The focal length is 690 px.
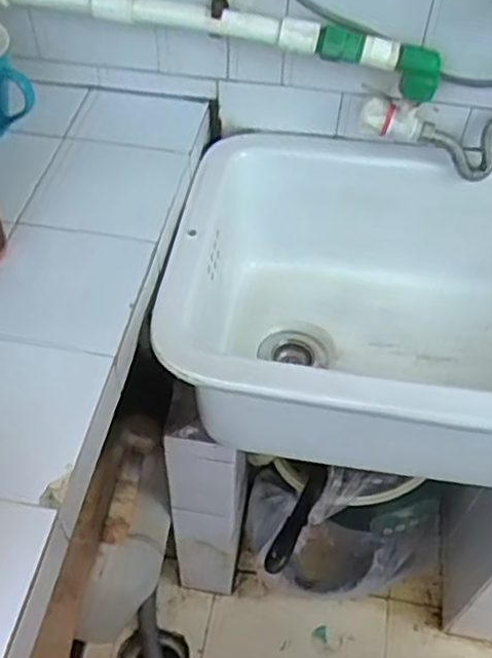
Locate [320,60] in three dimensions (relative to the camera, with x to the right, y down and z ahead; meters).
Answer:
(0.082, -0.292, 0.780)

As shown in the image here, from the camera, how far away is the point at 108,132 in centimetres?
94.0

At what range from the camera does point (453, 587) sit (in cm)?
120.2

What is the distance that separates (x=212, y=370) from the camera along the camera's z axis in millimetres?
637

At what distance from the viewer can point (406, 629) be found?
113.9 centimetres

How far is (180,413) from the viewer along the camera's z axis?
0.811 metres

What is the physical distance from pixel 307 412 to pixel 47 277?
30.9 cm

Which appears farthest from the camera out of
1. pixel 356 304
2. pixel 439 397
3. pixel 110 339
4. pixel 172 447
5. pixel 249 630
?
pixel 249 630

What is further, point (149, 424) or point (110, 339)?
point (149, 424)

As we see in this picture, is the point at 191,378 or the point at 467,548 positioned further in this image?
the point at 467,548

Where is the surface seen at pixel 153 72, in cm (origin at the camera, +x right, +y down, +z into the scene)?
(-11.4, -31.3, 87.0)

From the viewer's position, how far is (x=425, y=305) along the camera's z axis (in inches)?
39.11

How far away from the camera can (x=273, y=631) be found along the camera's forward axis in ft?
3.747

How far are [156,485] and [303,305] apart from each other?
0.339 metres

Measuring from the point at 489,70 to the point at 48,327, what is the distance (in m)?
0.560

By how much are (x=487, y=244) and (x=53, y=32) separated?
59.6cm

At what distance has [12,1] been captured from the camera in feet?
2.554

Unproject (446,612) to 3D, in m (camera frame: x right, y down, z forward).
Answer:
(0.366, 0.517, 1.224)

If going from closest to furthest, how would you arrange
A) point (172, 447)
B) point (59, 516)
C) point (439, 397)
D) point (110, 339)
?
point (59, 516)
point (439, 397)
point (110, 339)
point (172, 447)

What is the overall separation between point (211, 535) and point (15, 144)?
59.1 cm

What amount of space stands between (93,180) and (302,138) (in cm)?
27.9

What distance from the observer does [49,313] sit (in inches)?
28.26

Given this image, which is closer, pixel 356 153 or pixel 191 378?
pixel 191 378
